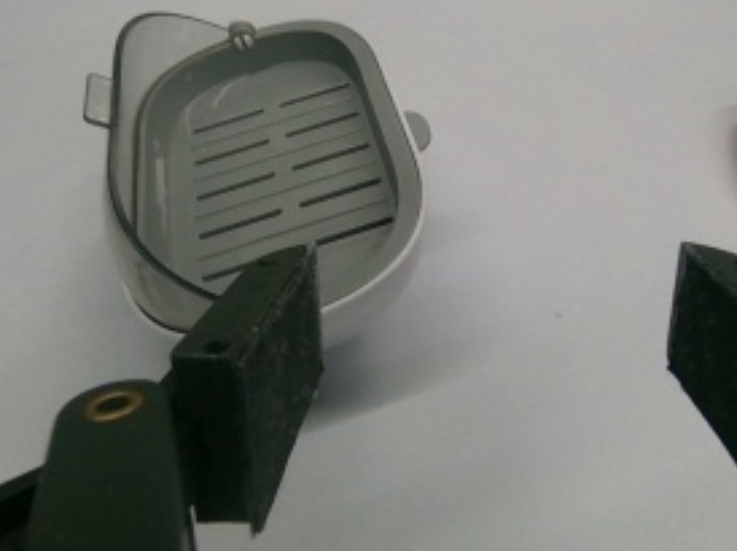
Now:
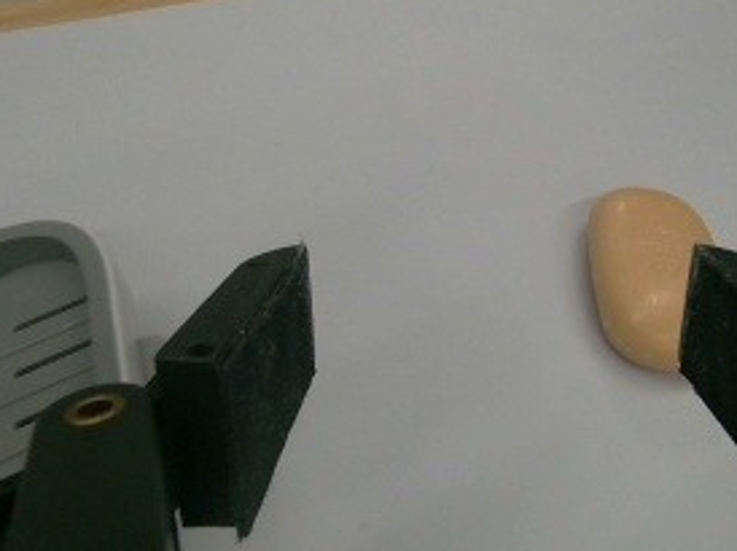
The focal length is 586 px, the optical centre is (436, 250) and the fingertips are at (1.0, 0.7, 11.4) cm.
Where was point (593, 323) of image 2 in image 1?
out of view
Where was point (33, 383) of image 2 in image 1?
[302, 141]
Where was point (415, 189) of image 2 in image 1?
[583, 72]
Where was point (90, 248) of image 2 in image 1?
[363, 46]
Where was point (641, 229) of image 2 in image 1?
out of view
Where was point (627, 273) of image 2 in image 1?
out of view
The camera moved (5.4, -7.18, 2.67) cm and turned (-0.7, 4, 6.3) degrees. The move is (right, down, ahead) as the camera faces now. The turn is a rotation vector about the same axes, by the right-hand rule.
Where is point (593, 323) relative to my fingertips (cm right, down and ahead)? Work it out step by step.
In image 1: out of view, so can't triangulate
Depth by eye ≈ 24.7 cm
Right of the camera = (x − centre x) × depth ÷ focal length = (593 − 436) × 24.7 ÷ 586 = 6.6 cm
Down from the camera = (y − centre y) × depth ÷ focal length = (323 − 250) × 24.7 ÷ 586 = 3.1 cm
From the fingertips = (right, down, depth) − fingertips = (6.6, 3.1, 24.7) − (1.0, 0.7, 11.4) = (5.6, 2.4, 13.3) cm
If I closed now, would that point be between the fingertips? no
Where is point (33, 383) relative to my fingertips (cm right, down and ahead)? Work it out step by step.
In image 1: (302, 141)
Lens distortion: small
Without the rotation = (302, 141) rotated by (0.7, -4, -6.3) degrees = (246, 149)
Disparity in y = 149 − 383 = -234 px
Pixels from centre = 149 − 250 = -101 px
Depth = (focal length × move down − pixels from centre × move ahead) ÷ disparity = (586 × (-7.18) − (-101) × 2.67) ÷ (-234) = (-4207.48 − (-269.67)) ÷ (-234) = -3937.81 ÷ (-234) = 16.8 cm
Right of the camera = (x − centre x) × depth ÷ focal length = (33 − 436) × 16.8 ÷ 586 = -11.6 cm
Down from the camera = (y − centre y) × depth ÷ focal length = (383 − 250) × 16.8 ÷ 586 = 3.8 cm
From the fingertips = (right, down, depth) − fingertips = (-11.6, 3.8, 16.8) − (1.0, 0.7, 11.4) = (-12.6, 3.1, 5.4) cm
If I closed now, would that point be between the fingertips? no
